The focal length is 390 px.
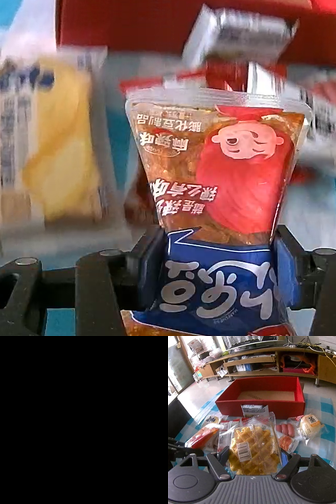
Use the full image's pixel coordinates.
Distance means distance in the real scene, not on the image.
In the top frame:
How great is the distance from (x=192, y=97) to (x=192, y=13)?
5.23 inches

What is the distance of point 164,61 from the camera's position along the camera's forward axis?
292 mm

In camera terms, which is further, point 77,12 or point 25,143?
point 77,12

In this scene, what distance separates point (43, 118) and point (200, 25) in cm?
12.6

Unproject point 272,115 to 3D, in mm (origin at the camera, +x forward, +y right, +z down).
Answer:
(142, 39, -20)

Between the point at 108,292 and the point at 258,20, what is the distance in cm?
23.2

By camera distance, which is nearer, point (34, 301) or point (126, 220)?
point (34, 301)

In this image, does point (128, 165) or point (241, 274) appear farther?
point (128, 165)

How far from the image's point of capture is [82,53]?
274 millimetres

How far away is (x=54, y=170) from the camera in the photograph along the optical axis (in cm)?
20.6

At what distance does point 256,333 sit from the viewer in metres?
0.118

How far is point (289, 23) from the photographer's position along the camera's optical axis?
272 mm

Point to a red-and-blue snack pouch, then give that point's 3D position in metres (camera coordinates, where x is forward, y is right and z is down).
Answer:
(222, 170), at (0.140, 0.019, 0.001)

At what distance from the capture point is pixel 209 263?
0.418 ft

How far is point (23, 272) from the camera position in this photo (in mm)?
92

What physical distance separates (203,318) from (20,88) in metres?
0.177

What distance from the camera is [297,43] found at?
0.299m

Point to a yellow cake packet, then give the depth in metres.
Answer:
[43,149], 0.210 metres

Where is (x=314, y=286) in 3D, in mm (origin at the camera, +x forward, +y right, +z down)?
(92, 37, 31)
